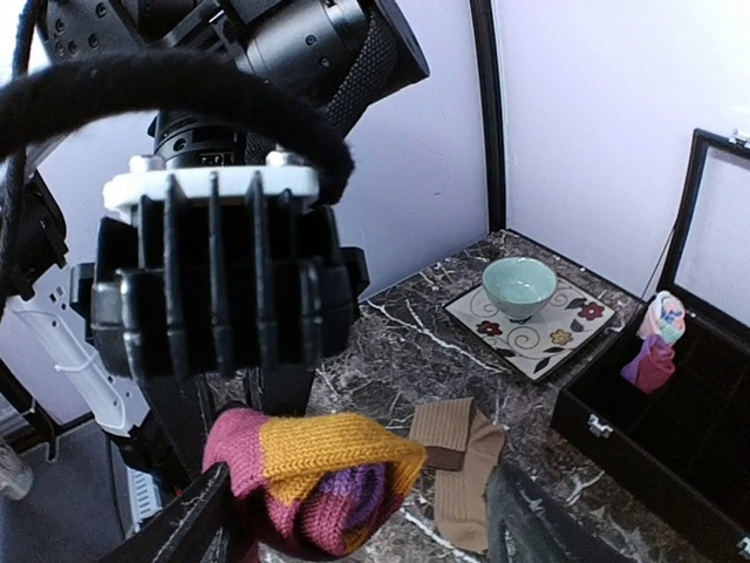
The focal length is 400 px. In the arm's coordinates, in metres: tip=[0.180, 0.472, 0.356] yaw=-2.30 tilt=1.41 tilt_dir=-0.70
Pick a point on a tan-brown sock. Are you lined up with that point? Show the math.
Tan-brown sock: at (443, 425)
Where the gripper would land if it went straight down: (365, 486)
Error right in the image ≈ 0.039 m
Error up in the image ≈ 0.239 m
Image right, in the arm's axes = (cos(yaw), sin(yaw)) = (cos(-2.30), sin(-2.30)) = (-0.666, -0.746)
Image up, in the arm's axes = (-sin(yaw), cos(yaw)) = (0.746, -0.666)
Move = error right × image right + error up × image up = 0.039 × (-0.666, -0.746) + 0.239 × (0.746, -0.666) = (0.152, -0.188) m
Target = tip + move = (0.180, 0.472) + (0.152, -0.188) = (0.332, 0.284) m
Distance to move = √(0.152² + (-0.188)²) = 0.242 m
Lined up (within 0.02 m)? 0.242 ≥ 0.02, so no
